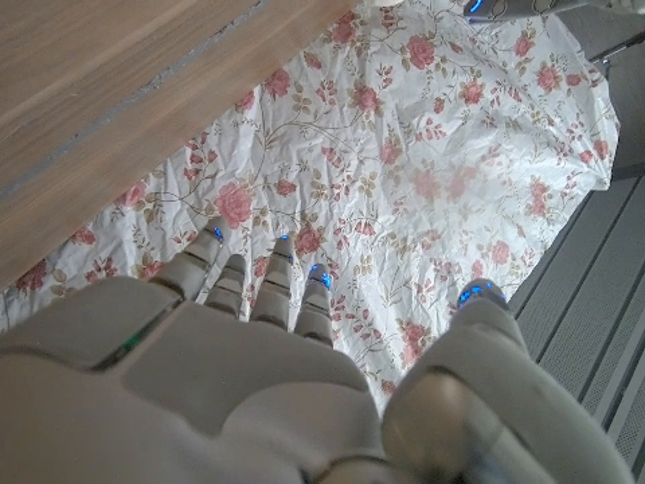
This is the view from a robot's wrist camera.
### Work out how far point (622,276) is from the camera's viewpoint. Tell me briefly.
From where the picture was taken, point (622,276) is about 164.0 cm away.

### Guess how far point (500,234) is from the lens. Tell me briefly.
The distance between the lens and point (500,234) is 86.9 cm.

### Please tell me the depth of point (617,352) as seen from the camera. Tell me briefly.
Point (617,352) lies at roughly 146.1 cm from the camera.

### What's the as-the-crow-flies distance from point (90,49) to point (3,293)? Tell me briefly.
Straight-line distance, point (90,49) to point (3,293): 47.7 cm.

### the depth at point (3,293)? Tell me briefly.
The distance between the lens and point (3,293) is 45.2 cm.

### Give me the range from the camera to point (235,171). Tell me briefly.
The camera sees point (235,171) at a depth of 61.1 cm.

